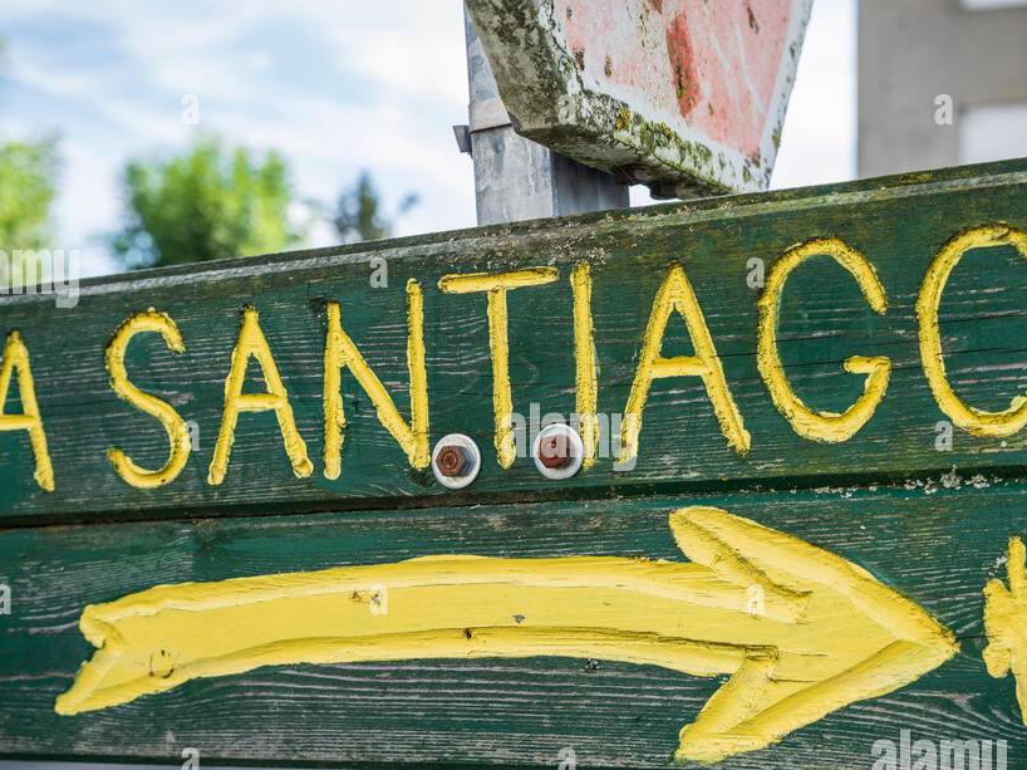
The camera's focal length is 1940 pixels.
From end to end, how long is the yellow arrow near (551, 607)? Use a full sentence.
The maximum extent of the yellow arrow near (551, 607) is roughly 0.419 m.
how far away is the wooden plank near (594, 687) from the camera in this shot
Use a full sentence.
As far as I can tell, the wooden plank near (594, 687) is 0.940 m from the camera.
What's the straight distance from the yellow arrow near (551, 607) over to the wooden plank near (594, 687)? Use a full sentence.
Measured point to point, the yellow arrow near (551, 607) and the wooden plank near (594, 687) are 0.044 m apart.
